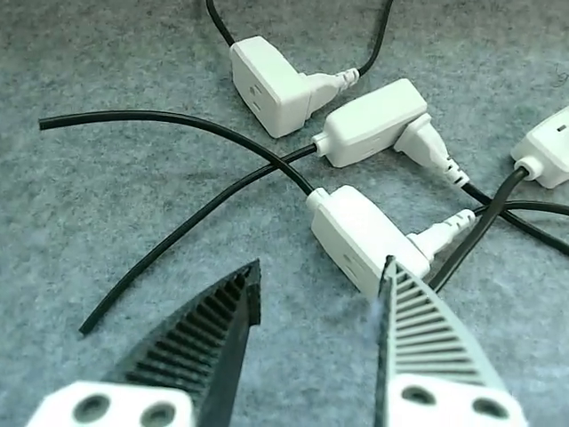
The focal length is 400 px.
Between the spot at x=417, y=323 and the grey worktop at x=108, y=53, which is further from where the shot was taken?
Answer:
grey worktop at x=108, y=53
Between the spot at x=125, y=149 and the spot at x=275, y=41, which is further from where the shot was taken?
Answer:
spot at x=275, y=41
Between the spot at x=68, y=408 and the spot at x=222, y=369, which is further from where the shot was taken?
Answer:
spot at x=222, y=369
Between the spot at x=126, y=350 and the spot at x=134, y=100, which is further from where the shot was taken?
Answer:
spot at x=134, y=100
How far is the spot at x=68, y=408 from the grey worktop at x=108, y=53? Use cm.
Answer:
21.9
